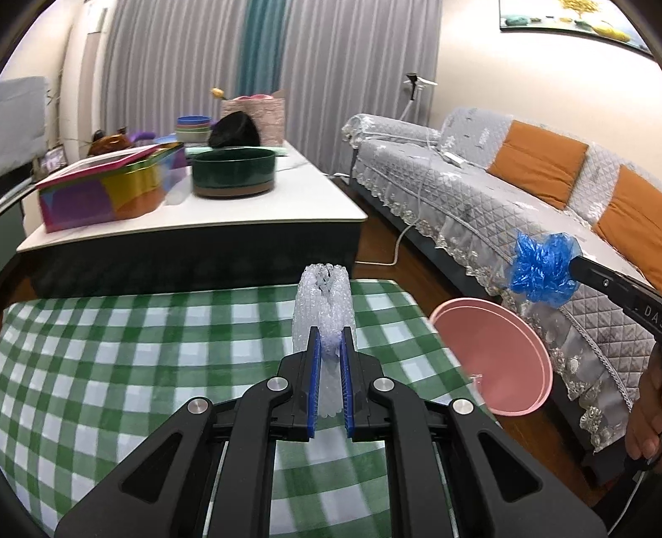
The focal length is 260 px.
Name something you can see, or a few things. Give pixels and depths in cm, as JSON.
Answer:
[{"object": "green-checked tablecloth", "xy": [122, 353], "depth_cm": 21.1}]

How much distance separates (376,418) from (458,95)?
2345mm

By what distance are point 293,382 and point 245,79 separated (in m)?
2.149

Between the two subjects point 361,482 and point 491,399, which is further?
point 491,399

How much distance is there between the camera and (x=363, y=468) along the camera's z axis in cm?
16.4

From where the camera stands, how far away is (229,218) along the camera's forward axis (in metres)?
0.291

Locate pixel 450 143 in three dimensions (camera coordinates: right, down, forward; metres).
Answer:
(0.864, -0.911, 1.567)

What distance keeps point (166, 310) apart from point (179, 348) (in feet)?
0.220

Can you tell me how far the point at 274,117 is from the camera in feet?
2.327

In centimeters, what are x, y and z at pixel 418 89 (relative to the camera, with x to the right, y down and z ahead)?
(73.8, -151.6, 170.5)

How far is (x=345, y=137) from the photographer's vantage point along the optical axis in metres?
1.655

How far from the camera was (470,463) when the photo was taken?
4.0cm

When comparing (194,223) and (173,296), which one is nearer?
(194,223)

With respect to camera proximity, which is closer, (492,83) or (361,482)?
(361,482)

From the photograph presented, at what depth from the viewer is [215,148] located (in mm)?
606

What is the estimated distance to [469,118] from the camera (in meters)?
1.392

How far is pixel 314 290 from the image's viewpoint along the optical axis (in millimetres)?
132

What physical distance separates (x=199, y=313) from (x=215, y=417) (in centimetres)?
26.0
